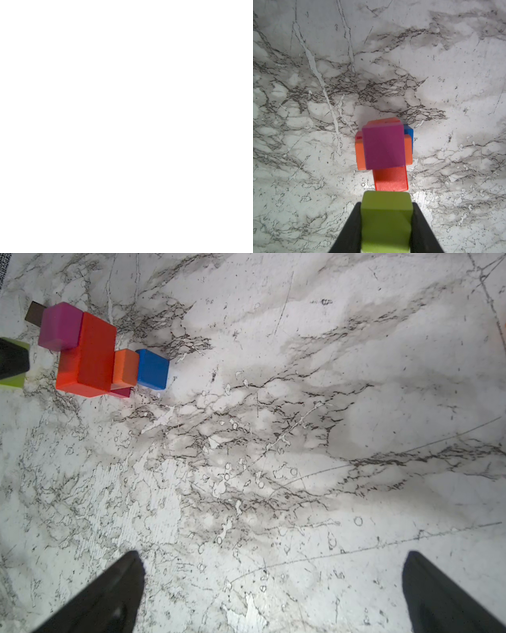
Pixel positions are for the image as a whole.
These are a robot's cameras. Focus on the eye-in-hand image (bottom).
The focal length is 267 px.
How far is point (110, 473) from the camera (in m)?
0.286
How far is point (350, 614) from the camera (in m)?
0.168
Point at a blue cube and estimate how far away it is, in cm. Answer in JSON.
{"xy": [152, 369], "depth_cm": 26.0}
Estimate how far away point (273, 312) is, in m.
0.232
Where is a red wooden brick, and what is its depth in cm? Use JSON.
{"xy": [95, 351], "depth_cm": 22.9}
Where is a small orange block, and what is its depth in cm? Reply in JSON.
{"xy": [125, 365], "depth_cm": 23.9}
